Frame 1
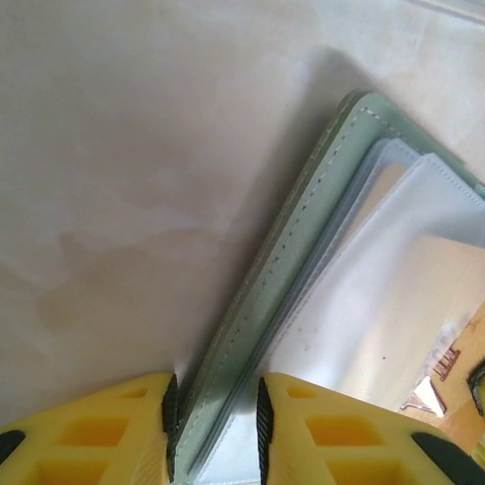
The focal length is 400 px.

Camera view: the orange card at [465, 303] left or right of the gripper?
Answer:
right
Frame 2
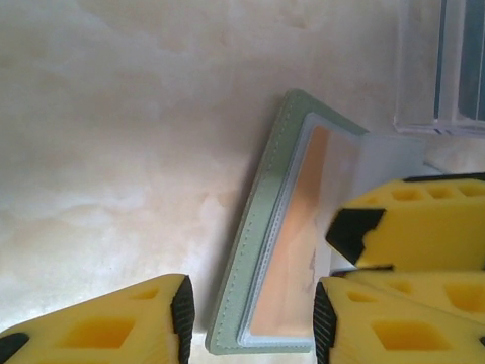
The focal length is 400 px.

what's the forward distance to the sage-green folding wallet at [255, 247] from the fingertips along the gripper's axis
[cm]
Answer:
5.4 cm
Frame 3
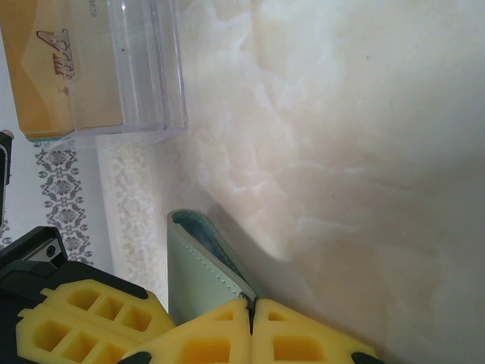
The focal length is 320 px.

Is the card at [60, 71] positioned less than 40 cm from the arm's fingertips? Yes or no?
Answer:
yes
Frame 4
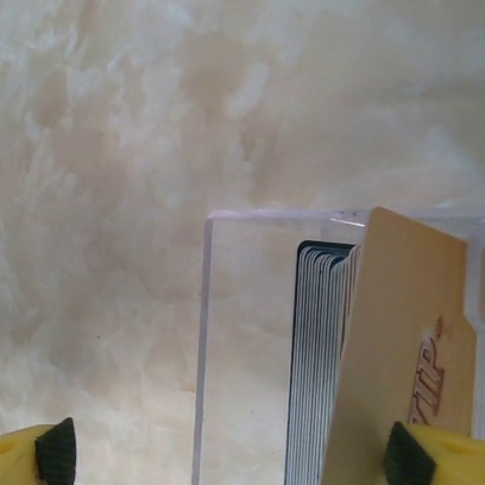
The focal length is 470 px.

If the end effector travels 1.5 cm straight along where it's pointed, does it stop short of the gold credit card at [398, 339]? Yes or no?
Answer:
yes
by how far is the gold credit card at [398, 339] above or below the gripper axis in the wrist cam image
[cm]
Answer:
up by 0.8 cm
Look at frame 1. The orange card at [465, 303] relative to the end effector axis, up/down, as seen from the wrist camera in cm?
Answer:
up by 1.0 cm
